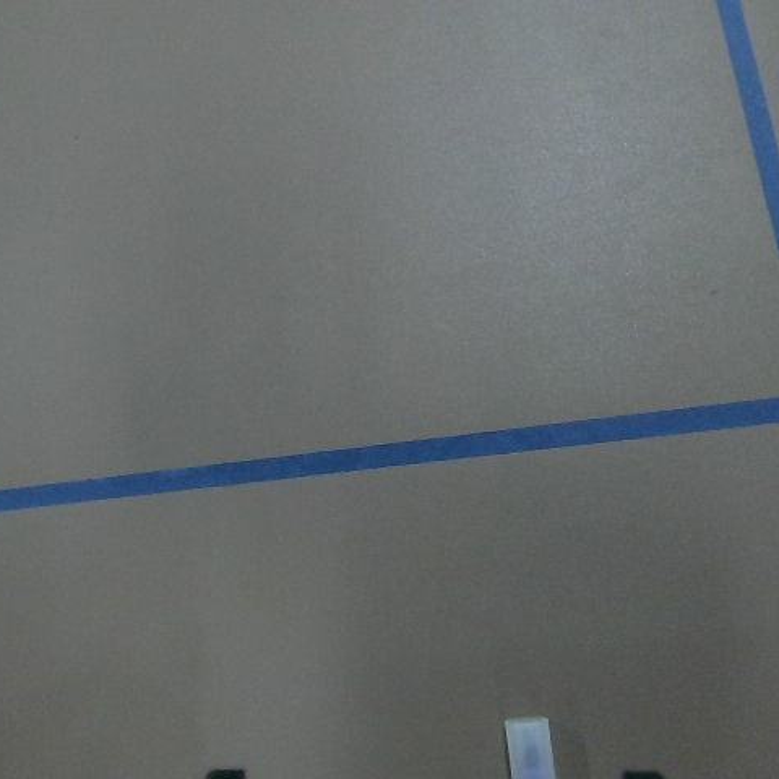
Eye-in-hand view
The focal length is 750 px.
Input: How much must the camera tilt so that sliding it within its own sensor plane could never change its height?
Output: 17°
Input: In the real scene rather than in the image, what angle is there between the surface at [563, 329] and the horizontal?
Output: 0°
